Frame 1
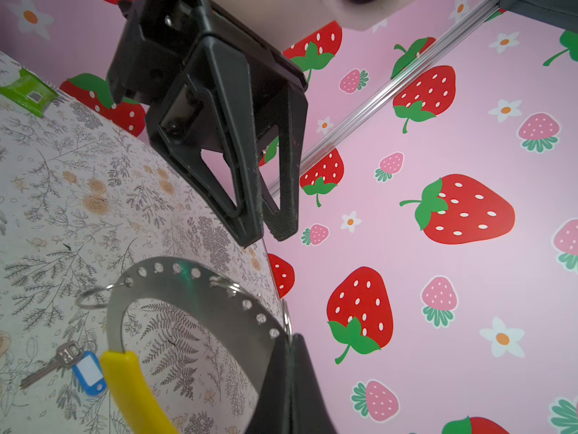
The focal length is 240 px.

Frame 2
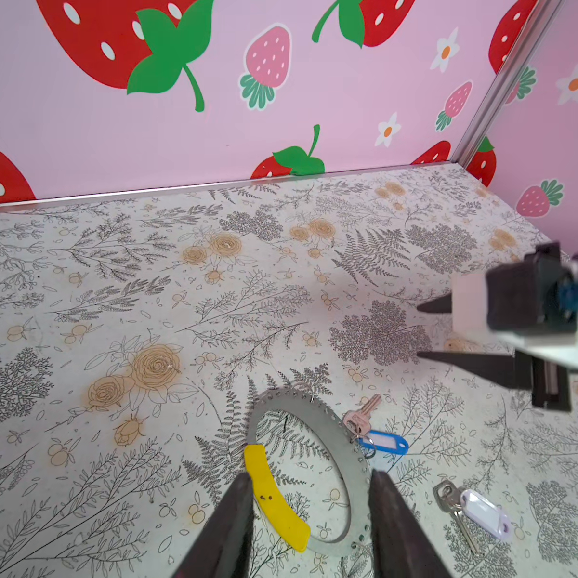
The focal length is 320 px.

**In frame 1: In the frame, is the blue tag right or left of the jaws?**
Left

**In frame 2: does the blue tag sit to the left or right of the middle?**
Right

